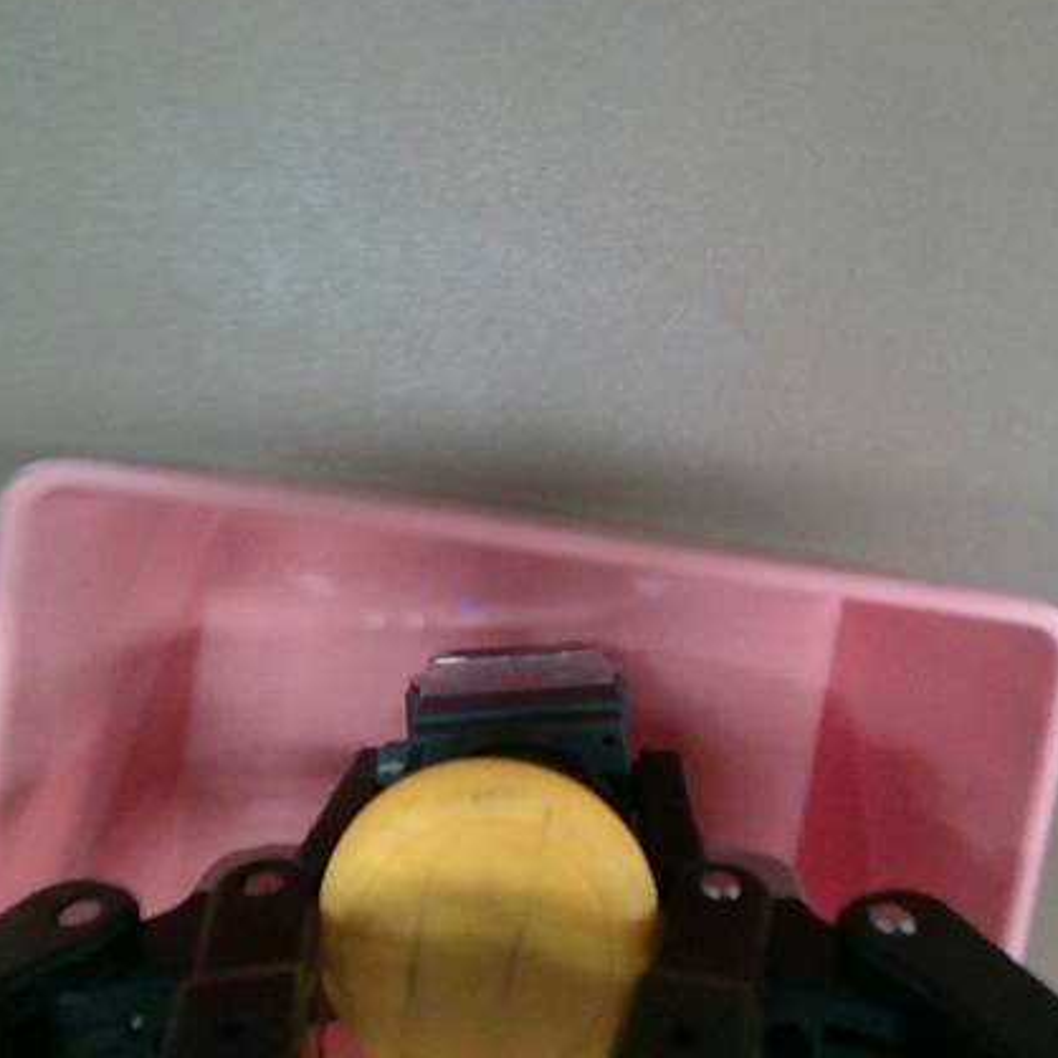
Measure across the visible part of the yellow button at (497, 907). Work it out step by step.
Real span ≈ 3.7 cm
Edge pixels: (317, 907), (656, 907)
Apparent span = 656 - 317 = 339 px
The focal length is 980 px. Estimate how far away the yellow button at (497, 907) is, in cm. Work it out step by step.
Depth = focal length * real span / apparent span = 980 * 3.7 / 339 = 10.7 cm
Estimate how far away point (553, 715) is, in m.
0.149
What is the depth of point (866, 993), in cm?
10.3
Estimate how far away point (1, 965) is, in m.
0.101
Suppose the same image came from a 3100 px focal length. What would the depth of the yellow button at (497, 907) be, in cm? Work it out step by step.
Depth = focal length * real span / apparent span = 3100 * 3.7 / 339 = 33.8 cm
